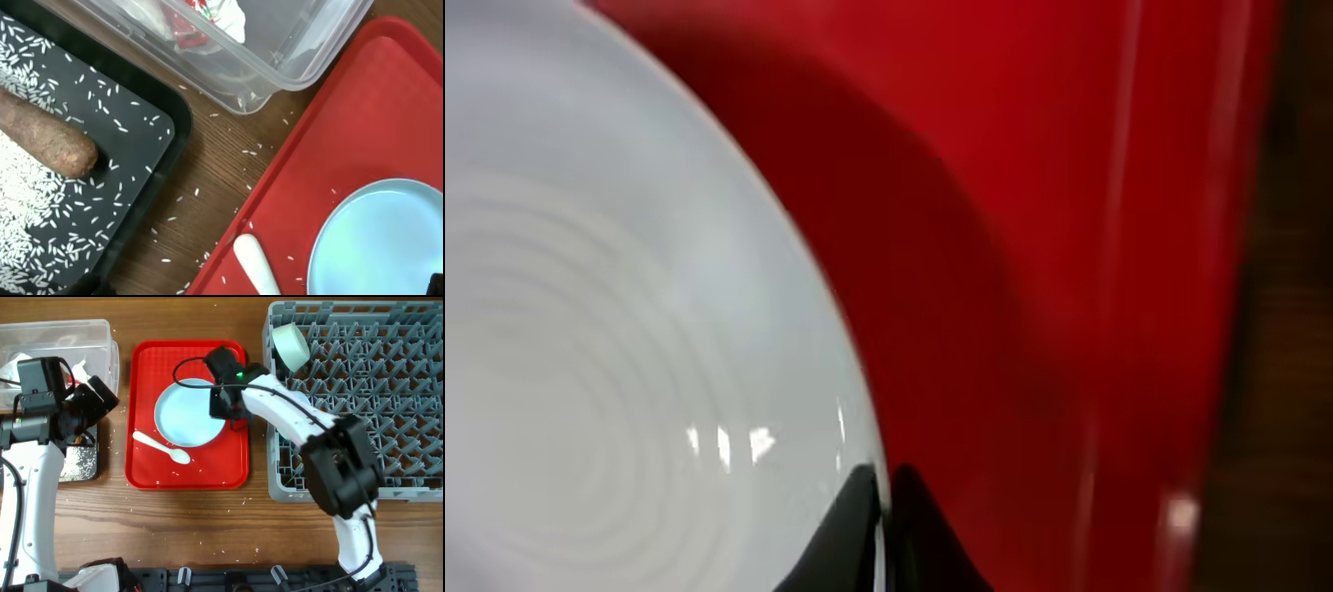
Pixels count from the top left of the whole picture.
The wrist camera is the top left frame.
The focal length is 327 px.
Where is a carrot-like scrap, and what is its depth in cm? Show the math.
Position in the image: (24, 119)
Opposite edges: (6, 135), (28, 101)
Size in the image = √((28 - 6)² + (135 - 101)²) = 40 px
Actual size ≈ 2.6 cm
Depth = focal length · actual size / size in the image = 327 · 2.6 / 40 = 21.3 cm
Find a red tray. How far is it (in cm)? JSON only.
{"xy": [284, 208], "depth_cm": 29.3}
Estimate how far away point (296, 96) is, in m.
0.30
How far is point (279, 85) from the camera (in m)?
0.19
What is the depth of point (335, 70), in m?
0.30
